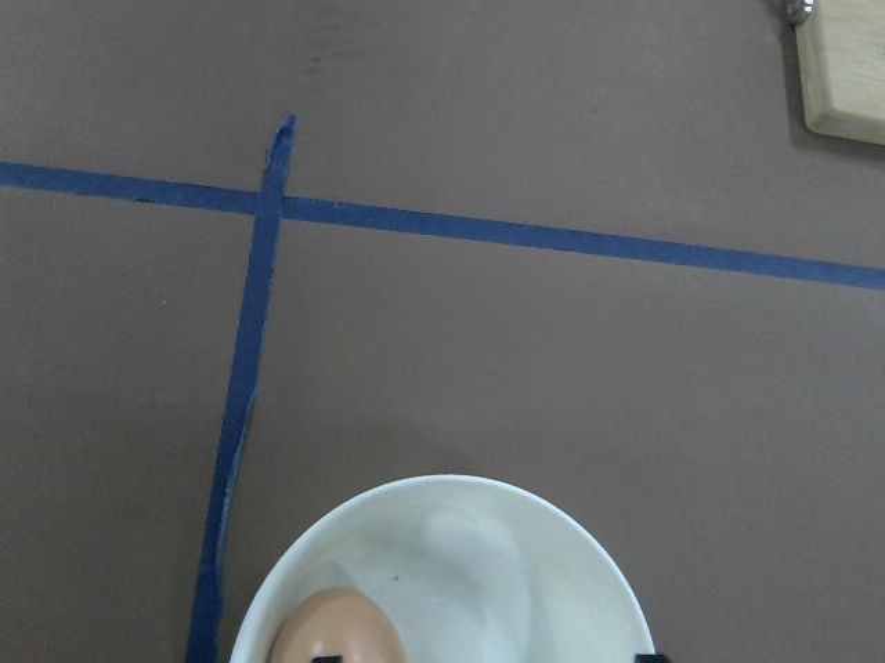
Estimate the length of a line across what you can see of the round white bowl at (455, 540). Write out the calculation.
True span ≈ 10.2 cm
Opposite edges: (273, 569), (618, 569)
Span in pixels = 618 − 273 = 345 px
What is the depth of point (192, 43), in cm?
26.9
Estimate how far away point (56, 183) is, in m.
0.245
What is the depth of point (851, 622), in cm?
24.3
